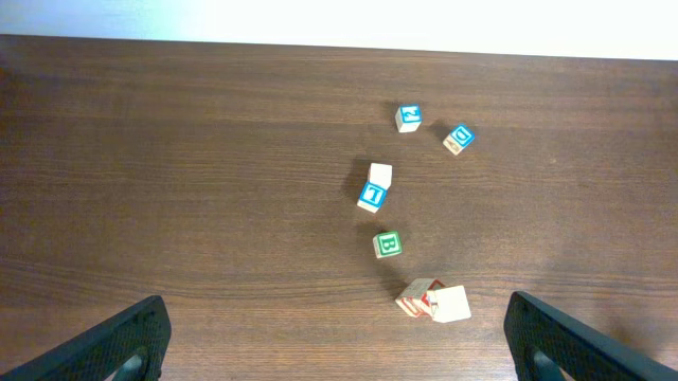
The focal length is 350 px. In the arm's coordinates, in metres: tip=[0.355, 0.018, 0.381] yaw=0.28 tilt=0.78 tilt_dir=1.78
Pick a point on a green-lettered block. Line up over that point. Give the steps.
Green-lettered block: at (387, 239)
Going straight down, the gripper lands at: (320, 307)
Error right in the picture ≈ 0.089 m
Error up in the picture ≈ 0.089 m
Picture right, in the arm's axes = (cos(yaw), sin(yaw)) = (cos(0.28), sin(0.28)) = (0.961, 0.276)
Picture up, in the arm's axes = (-sin(yaw), cos(yaw)) = (-0.276, 0.961)
Move = error right × picture right + error up × picture up = 0.089 × (0.961, 0.276) + 0.089 × (-0.276, 0.961) = (0.061, 0.110) m
Goal = tip + move = (0.355, 0.018) + (0.061, 0.110) = (0.416, 0.128) m
Distance to move = √(0.061² + 0.110²) = 0.126 m
Already lined up (within 0.02 m)? 0.126 ≥ 0.02, so no
